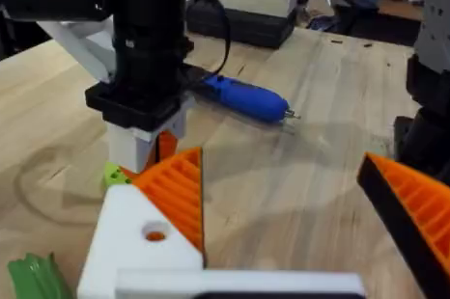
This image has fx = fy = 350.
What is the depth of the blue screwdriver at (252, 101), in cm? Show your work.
Actual span ≈ 16.2 cm
Edge pixels: (204, 85), (300, 117)
Span in pixels = √((300 - 204)² + (117 - 85)²) = 101 px
Depth = focal length × actual span / span in pixels = 350 × 16.2 / 101 = 56.1 cm
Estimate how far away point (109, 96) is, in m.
0.287
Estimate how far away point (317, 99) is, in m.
0.607
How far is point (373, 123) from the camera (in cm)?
55.4
